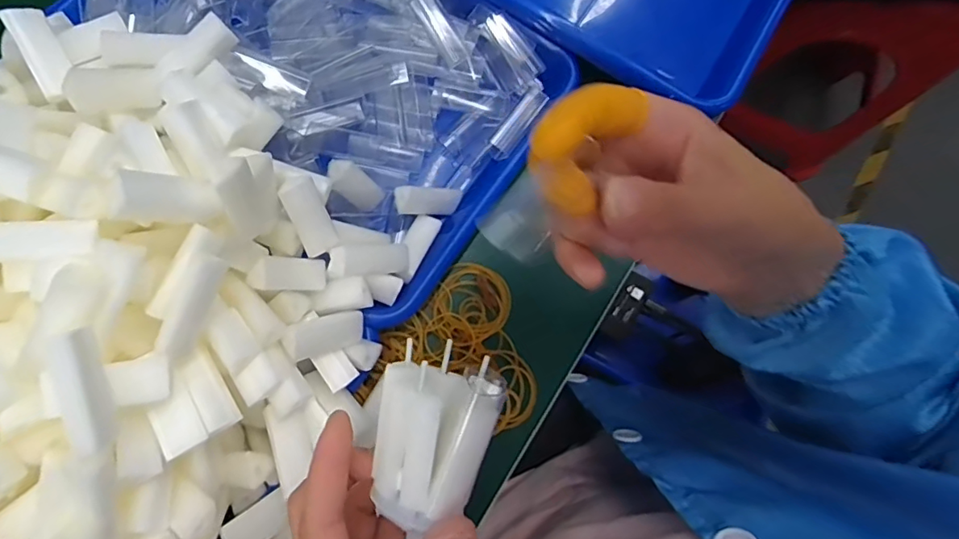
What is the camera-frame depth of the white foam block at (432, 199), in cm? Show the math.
Opposite edges: (393, 197), (460, 201)
Actual span across the line of sight: about 4.5 cm
Span in pixels = sqrt((460 - 393)^2 + (201 - 197)^2) = 67 px
Focal length: about 520 px
Depth = focal length * actual span / span in pixels = 520 * 4.5 / 67 = 34.9 cm
